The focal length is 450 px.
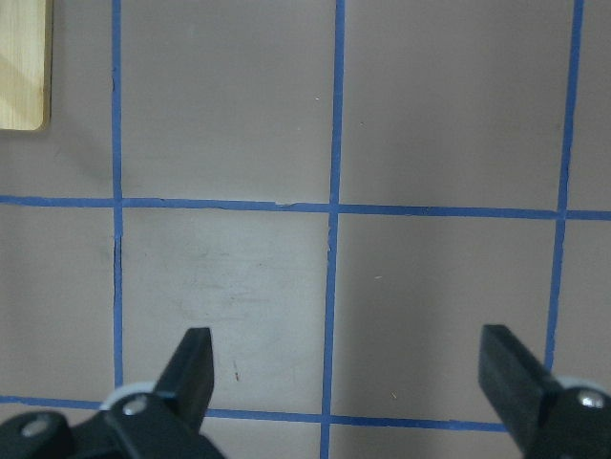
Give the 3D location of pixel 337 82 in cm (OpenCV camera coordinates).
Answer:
(2.5, -15.2, 46.7)

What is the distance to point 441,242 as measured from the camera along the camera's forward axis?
47.6 centimetres

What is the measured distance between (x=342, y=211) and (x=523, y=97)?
0.723 ft

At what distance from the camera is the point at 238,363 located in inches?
19.68

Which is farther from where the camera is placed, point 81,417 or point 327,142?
point 81,417

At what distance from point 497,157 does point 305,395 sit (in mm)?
331

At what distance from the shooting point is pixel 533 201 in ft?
1.533

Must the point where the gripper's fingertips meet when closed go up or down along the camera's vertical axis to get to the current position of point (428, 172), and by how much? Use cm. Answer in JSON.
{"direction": "up", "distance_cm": 9.7}

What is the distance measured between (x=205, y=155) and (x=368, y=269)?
0.214m

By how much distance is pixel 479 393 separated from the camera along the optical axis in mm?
488

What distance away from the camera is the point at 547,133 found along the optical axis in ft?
1.510

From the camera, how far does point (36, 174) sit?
493mm

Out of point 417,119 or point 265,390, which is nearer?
point 417,119

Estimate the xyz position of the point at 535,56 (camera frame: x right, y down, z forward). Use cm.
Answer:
(22.6, -17.5, 45.5)

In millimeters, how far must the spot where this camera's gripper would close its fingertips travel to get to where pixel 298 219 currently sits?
328

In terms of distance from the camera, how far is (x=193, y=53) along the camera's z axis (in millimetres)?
473

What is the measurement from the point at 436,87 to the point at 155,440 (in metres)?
0.450

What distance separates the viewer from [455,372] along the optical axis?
487mm

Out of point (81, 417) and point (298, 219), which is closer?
point (298, 219)

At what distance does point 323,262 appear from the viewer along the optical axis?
1.591ft

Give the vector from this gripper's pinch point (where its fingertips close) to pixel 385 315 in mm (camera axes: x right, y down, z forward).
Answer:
(67, 56, 327)

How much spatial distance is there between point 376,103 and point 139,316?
1.143 feet

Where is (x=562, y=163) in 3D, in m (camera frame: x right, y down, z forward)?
(0.258, -0.067, 0.462)

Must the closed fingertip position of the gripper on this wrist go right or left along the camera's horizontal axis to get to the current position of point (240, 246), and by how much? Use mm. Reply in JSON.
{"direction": "left", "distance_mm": 92}

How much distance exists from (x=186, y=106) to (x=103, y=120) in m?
0.093
